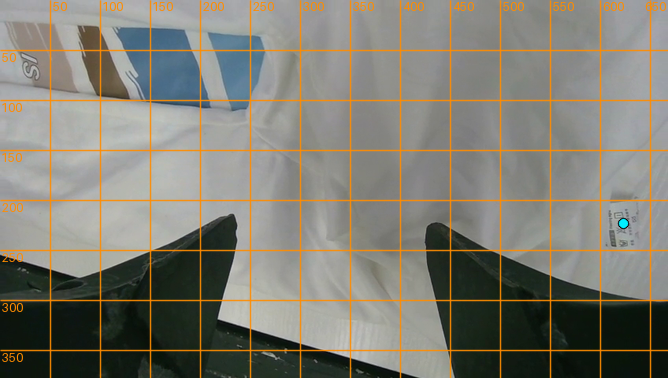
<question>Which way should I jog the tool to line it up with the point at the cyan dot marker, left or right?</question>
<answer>right</answer>
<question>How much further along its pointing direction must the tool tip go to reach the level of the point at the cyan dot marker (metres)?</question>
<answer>0.009m</answer>
